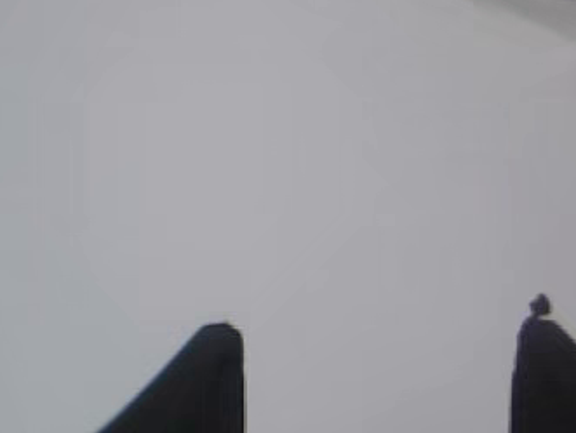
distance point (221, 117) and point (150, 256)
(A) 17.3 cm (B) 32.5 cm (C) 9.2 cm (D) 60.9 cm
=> (C) 9.2 cm
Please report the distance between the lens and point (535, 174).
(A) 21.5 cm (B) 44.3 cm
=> (B) 44.3 cm
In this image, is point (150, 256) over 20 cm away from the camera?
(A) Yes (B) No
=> (A) Yes
